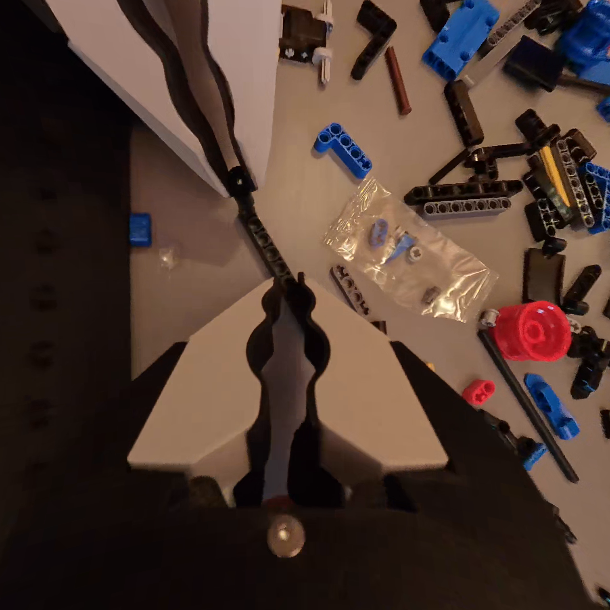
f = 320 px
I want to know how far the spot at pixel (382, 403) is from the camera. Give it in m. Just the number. 0.077
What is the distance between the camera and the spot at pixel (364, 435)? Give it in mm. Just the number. 69
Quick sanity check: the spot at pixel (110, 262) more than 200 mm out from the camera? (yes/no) no
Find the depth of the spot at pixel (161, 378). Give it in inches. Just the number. 3.1
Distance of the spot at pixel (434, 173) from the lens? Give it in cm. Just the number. 19.1
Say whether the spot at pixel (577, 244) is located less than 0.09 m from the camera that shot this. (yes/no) no
